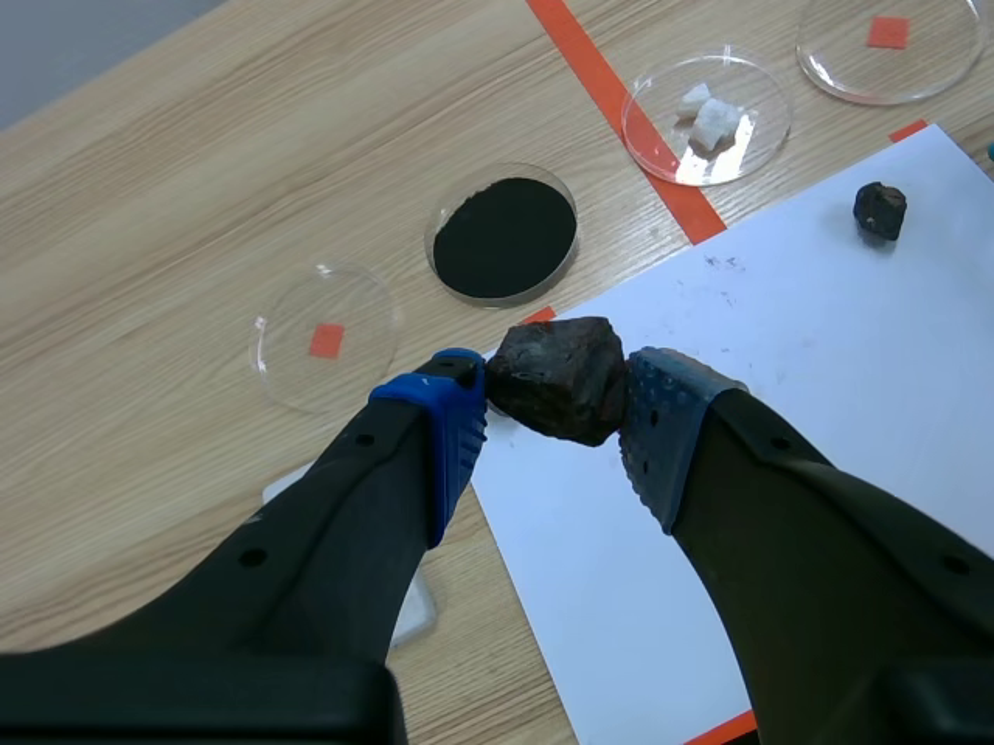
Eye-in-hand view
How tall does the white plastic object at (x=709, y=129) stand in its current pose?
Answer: 1.5 centimeters.
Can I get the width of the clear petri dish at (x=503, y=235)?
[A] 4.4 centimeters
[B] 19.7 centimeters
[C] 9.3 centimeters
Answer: C
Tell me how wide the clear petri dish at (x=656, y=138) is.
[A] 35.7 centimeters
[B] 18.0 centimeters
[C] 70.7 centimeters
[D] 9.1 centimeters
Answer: D
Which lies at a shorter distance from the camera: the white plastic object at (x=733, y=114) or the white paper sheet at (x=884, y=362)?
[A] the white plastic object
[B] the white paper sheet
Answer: B
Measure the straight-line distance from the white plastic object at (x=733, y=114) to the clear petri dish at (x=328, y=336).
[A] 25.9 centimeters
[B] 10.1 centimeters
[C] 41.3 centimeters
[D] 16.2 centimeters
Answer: A
